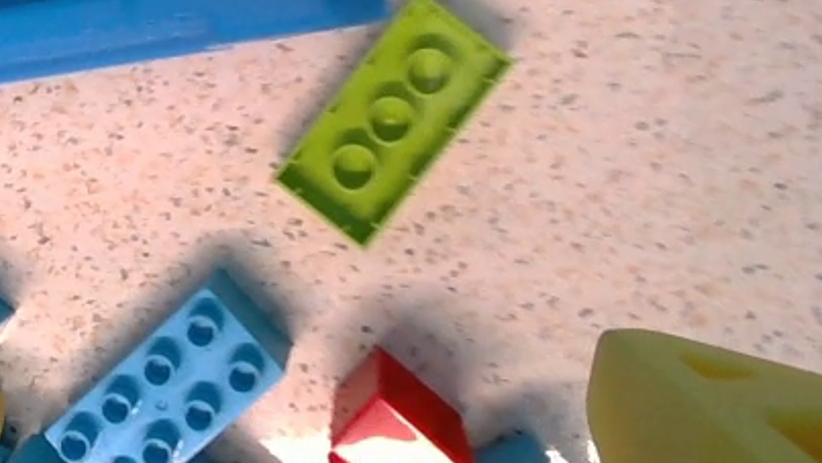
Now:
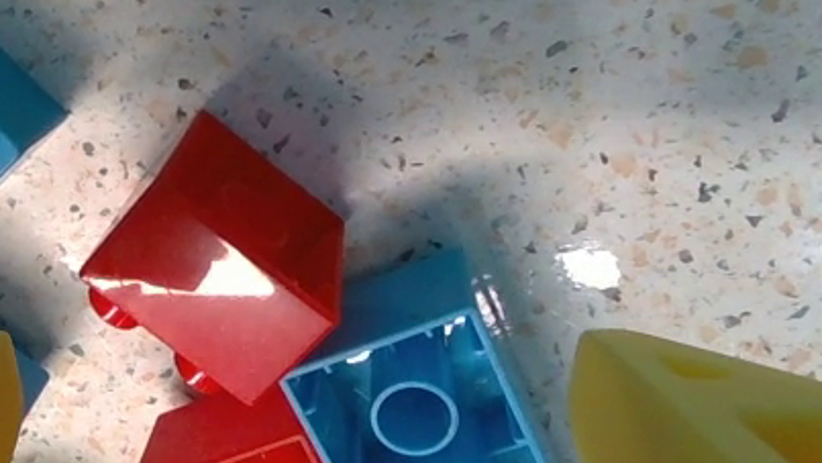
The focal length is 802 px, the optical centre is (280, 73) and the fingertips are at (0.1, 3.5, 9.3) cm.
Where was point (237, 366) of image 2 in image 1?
out of view
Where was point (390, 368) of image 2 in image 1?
out of view
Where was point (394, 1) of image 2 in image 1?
[491, 283]
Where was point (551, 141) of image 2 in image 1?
[586, 368]
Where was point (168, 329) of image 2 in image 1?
out of view
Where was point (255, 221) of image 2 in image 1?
[421, 413]
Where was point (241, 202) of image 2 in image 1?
[412, 401]
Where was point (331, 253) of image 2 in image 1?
[460, 435]
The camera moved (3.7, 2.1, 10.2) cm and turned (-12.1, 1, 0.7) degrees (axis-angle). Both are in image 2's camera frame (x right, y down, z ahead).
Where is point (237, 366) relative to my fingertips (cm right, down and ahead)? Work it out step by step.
Same point in image 1: out of view, so can't triangulate
Depth by eye ≈ 11.0 cm
Right of the camera = (x - centre x) · depth / focal length = (237 - 280) · 11.0 / 802 = -0.6 cm
Down from the camera = (y - centre y) · depth / focal length = (366 - 73) · 11.0 / 802 = 4.0 cm
From the fingertips = (right, down, depth) - fingertips = (-0.6, 4.0, 11.0) - (0.1, 3.5, 9.3) = (-0.7, 0.5, 1.7) cm
If I closed now, would that point be between the fingertips? maybe
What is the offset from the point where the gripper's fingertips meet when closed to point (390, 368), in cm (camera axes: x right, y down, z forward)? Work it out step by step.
Same point in image 1: out of view, so can't triangulate
Depth by eye ≈ 12.4 cm
Right of the camera = (x - centre x) · depth / focal length = (390 - 280) · 12.4 / 802 = 1.7 cm
Down from the camera = (y - centre y) · depth / focal length = (368 - 73) · 12.4 / 802 = 4.6 cm
From the fingertips = (right, down, depth) - fingertips = (1.7, 4.6, 12.4) - (0.1, 3.5, 9.3) = (1.6, 1.1, 3.1) cm
If I closed now, would that point be between the fingertips? no
